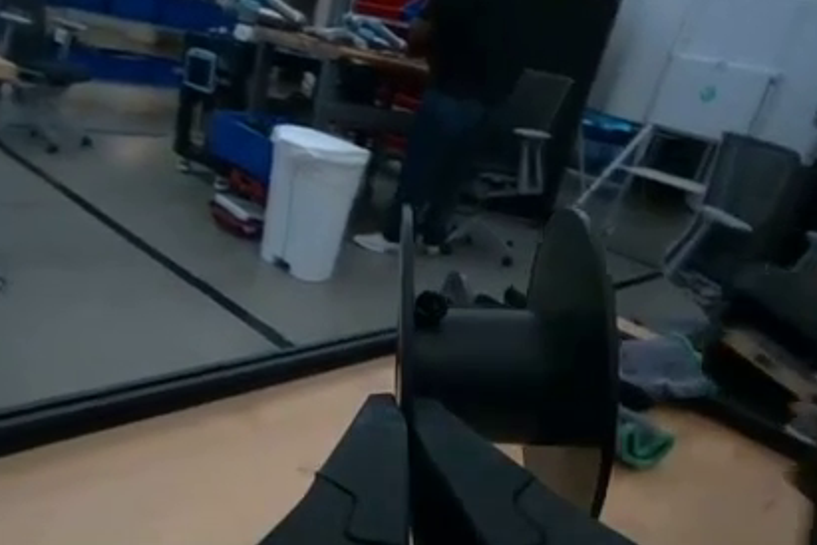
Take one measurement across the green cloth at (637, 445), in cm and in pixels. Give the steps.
Physical size ≈ 4.0 cm
Edge pixels: (628, 466), (650, 421)
Size in pixels = sqrt((650 - 628)^2 + (466 - 421)^2) = 50 px
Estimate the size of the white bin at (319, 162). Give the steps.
Physical size ≈ 60.4 cm
Edge pixels: (282, 267), (324, 134)
Size in pixels = sqrt((324 - 282)^2 + (267 - 134)^2) = 139 px
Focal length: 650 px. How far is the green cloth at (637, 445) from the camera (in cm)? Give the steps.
Depth = focal length * physical size / size in pixels = 650 * 4.0 / 50 = 52.0 cm
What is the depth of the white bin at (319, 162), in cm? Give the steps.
Depth = focal length * physical size / size in pixels = 650 * 60.4 / 139 = 282.4 cm
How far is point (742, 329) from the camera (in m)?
0.229
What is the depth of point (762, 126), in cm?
379.2
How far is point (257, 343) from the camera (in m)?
2.227
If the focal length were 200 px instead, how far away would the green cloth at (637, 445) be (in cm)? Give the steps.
Depth = focal length * physical size / size in pixels = 200 * 4.0 / 50 = 16.0 cm
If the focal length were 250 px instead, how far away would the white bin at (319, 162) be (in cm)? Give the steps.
Depth = focal length * physical size / size in pixels = 250 * 60.4 / 139 = 108.6 cm
